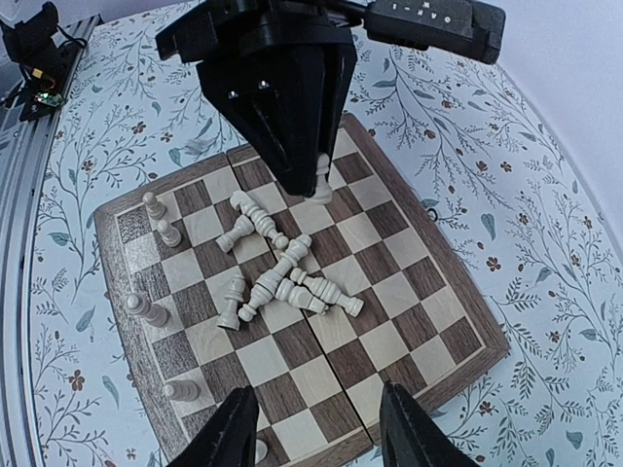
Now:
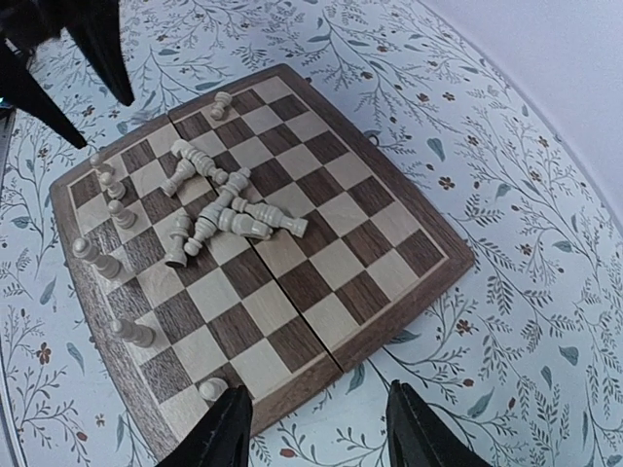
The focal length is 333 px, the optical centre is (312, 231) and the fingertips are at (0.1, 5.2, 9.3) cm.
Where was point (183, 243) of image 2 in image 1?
[238, 308]
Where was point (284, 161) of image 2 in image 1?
[345, 231]
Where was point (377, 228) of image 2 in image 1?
[425, 312]
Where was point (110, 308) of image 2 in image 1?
[155, 357]
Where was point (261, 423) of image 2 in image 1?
out of view
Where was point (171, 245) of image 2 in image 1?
[225, 308]
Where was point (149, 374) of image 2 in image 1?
[190, 426]
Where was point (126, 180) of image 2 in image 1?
[178, 223]
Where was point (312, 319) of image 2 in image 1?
[354, 396]
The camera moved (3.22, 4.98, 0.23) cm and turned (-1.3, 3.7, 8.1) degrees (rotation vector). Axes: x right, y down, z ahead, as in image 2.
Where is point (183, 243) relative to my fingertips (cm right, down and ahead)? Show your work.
Match in image 1: (238, 308)
Lens distortion: small
Without the rotation = (238, 308) rotated by (1.3, -3.7, -8.1) degrees = (227, 312)
Disparity in y = 312 - 243 = 69 px
Pixels from centre = 312 - 231 = 81 px
Depth = (focal length × move down - pixels from centre × move ahead) / disparity = (333 × 4.98 - 81 × 0.23) / 69 = (1658.34 - 18.63) / 69 = 1639.71 / 69 = 23.8 cm
Right of the camera ≈ -9.7 cm
Down from the camera ≈ 0.9 cm
Offset = (right, down, depth) - fingertips = (-9.7, 0.9, 23.8) - (0.1, 5.2, 9.3) = (-9.8, -4.3, 14.5) cm
Would the fingertips close on that exact spot? no
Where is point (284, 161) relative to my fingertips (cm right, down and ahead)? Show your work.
Match in image 1: (345, 231)
Lens distortion: small
Without the rotation = (345, 231) rotated by (1.3, -3.7, -8.1) degrees = (323, 220)
Disparity in y = 220 - 161 = 59 px
Pixels from centre = 220 - 231 = -11 px
Depth = (focal length × move down - pixels from centre × move ahead) / disparity = (333 × 4.98 - (-11) × 0.23) / 59 = (1658.34 - (-2.53)) / 59 = 1660.87 / 59 = 28.2 cm
Right of the camera = (x - centre x) × depth / focal length = (284 - 312) × 28.2 / 333 = -2.4 cm
Down from the camera = (y - centre y) × depth / focal length = (161 - 231) × 28.2 / 333 = -5.9 cm
Offset = (right, down, depth) - fingertips = (-2.4, -5.9, 28.2) - (0.1, 5.2, 9.3) = (-2.5, -11.1, 18.9) cm
Would the fingertips close on that exact spot? no
